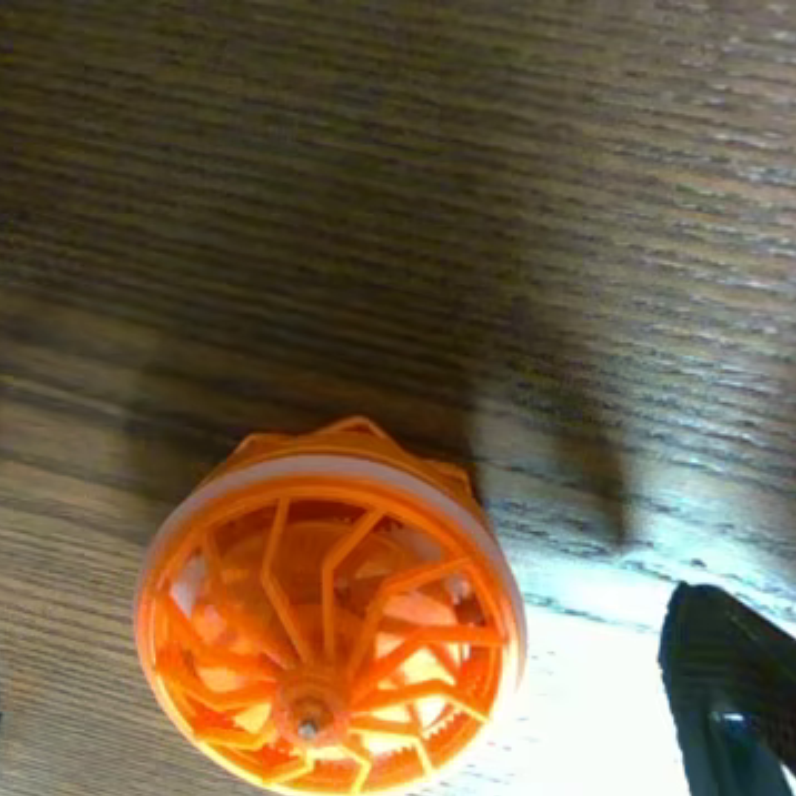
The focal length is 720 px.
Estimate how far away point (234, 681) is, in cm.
9.7
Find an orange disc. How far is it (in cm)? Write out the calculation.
Pixel: (330, 612)
Opposite edges: (204, 483), (466, 745)
Span in pixels = √((466 − 204)² + (745 − 483)²) = 371 px
Actual span ≈ 4.9 cm
Depth = focal length × actual span / span in pixels = 720 × 4.9 / 371 = 9.5 cm
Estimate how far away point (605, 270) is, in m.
0.100
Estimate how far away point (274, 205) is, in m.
0.104
